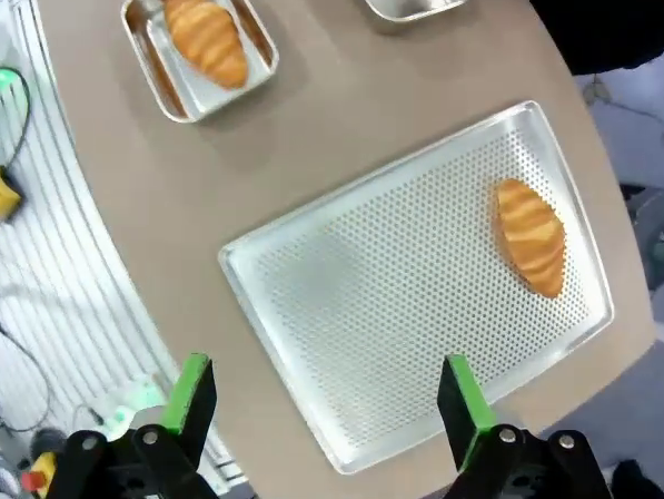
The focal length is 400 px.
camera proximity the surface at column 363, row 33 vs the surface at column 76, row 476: surface at column 76, row 476
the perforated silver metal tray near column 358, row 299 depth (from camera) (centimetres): 43.3
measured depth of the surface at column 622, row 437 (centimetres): 142.8
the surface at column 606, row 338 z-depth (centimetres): 45.2
